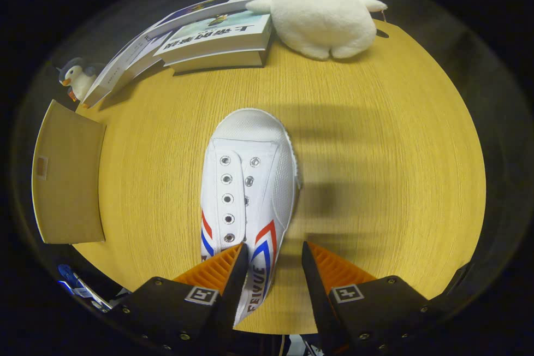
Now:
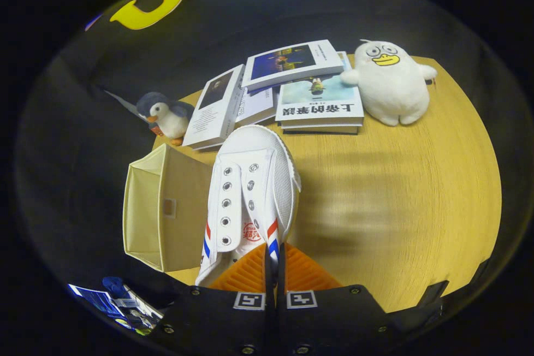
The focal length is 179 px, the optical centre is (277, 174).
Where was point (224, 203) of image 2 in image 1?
moved
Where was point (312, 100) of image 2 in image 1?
[204, 30]
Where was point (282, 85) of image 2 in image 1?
[183, 27]
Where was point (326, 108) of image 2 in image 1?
[214, 33]
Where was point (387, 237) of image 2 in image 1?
[298, 226]
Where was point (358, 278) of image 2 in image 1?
hidden
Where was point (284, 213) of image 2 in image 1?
moved
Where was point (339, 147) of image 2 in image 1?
[230, 84]
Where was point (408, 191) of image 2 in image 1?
[336, 149]
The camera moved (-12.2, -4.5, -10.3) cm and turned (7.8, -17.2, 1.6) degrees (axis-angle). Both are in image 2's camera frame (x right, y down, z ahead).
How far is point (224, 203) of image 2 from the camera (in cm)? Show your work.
In image 1: it moved, so can't triangulate
Depth ≈ 14.2 cm
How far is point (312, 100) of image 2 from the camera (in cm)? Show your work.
In image 1: (204, 30)
Lens distortion: too large to triangulate
Depth ≈ 31.0 cm
